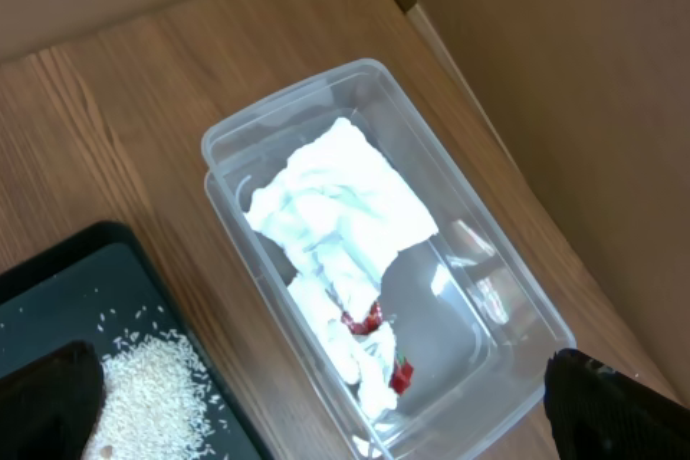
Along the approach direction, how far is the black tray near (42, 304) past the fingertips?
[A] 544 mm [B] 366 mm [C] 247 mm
[C]
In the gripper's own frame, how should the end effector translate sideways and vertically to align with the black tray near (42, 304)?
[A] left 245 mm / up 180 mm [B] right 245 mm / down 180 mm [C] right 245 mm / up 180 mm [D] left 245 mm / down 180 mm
[D]
